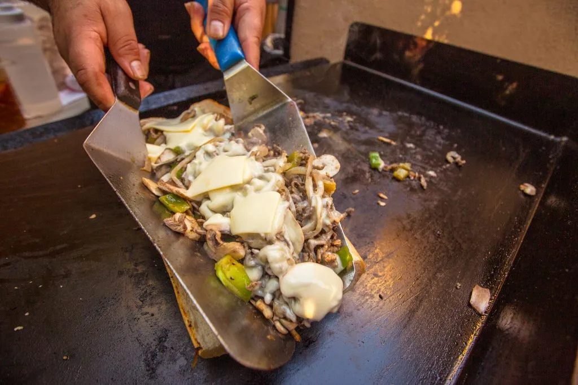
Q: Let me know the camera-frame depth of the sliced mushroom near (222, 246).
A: around 0.280m
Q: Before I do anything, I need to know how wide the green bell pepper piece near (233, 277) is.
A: around 0.018m
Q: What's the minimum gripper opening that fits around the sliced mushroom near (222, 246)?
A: around 0.020m
